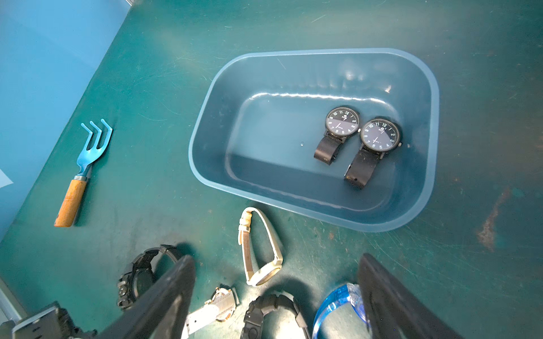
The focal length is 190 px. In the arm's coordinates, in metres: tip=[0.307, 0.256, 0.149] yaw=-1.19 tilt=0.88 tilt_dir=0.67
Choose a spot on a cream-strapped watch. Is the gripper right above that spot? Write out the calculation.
Cream-strapped watch: pixel (257, 278)
Spot straight below the gripper: (309, 256)
Error right in the picture ≈ -0.050 m
Error up in the picture ≈ -0.019 m
Picture right, in the arm's axes = (cos(yaw), sin(yaw)) = (cos(-1.19), sin(-1.19)) = (0.372, -0.928)
Picture up, in the arm's axes = (-sin(yaw), cos(yaw)) = (0.928, 0.372)
Move = error right * picture right + error up * picture up = -0.050 * (0.372, -0.928) + (-0.019) * (0.928, 0.372) = (-0.036, 0.039) m
Target = tip + move = (0.307, 0.256) + (-0.036, 0.039) = (0.271, 0.295) m
Length of the move = sqrt((-0.036)^2 + 0.039^2) = 0.053 m
Lined up (within 0.02 m)? 0.053 >= 0.02, so no
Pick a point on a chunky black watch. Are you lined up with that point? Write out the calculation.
Chunky black watch: pixel (342, 123)
Spot straight below the gripper: (309, 256)
Error right in the picture ≈ 0.051 m
Error up in the picture ≈ 0.142 m
Picture right, in the arm's axes = (cos(yaw), sin(yaw)) = (cos(-1.19), sin(-1.19)) = (0.372, -0.928)
Picture up, in the arm's axes = (-sin(yaw), cos(yaw)) = (0.928, 0.372)
Move = error right * picture right + error up * picture up = 0.051 * (0.372, -0.928) + 0.142 * (0.928, 0.372) = (0.151, 0.005) m
Target = tip + move = (0.307, 0.256) + (0.151, 0.005) = (0.458, 0.261) m
Length of the move = sqrt(0.151^2 + 0.005^2) = 0.151 m
Lined up (within 0.02 m)? 0.151 >= 0.02, so no
